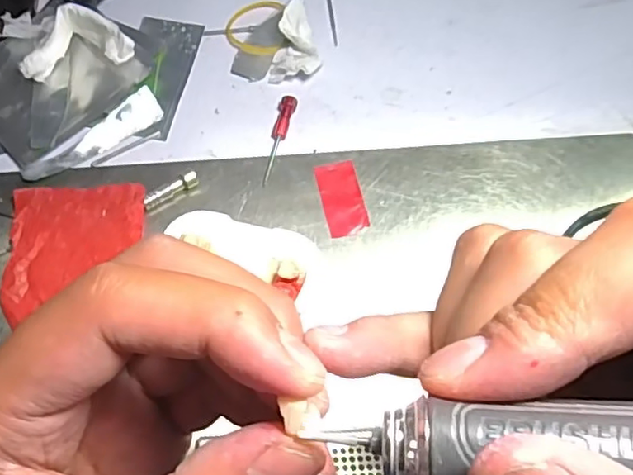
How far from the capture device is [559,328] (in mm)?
112

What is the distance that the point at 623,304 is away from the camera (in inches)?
4.33

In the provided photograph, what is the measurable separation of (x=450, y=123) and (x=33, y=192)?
0.239m

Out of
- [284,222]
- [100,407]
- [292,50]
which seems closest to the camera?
[100,407]

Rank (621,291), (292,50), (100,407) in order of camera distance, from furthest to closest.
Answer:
(292,50), (100,407), (621,291)

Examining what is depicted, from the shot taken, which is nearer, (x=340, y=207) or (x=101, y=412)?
(x=101, y=412)

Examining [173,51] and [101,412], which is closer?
[101,412]

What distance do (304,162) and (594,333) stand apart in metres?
0.233

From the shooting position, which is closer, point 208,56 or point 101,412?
point 101,412

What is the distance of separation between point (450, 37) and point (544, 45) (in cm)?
5.6

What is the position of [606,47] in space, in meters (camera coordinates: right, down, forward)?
(0.172, -0.117, 0.380)

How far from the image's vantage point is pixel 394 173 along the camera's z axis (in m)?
0.329

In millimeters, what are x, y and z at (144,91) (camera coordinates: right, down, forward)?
(-105, -88, 334)

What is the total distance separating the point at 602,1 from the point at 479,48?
9.0 centimetres

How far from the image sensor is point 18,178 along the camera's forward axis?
310 mm

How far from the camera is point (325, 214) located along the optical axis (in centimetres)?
31.5

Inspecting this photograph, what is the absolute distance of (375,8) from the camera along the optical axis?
381 mm

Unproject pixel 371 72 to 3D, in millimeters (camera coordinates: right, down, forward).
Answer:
(31, -102, 359)

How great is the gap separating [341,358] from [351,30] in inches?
11.21

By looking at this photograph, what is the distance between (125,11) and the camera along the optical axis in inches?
14.31

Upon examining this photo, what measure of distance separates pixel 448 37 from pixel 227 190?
0.174 m

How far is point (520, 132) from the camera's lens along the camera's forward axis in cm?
34.7

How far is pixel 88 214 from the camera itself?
0.298 meters
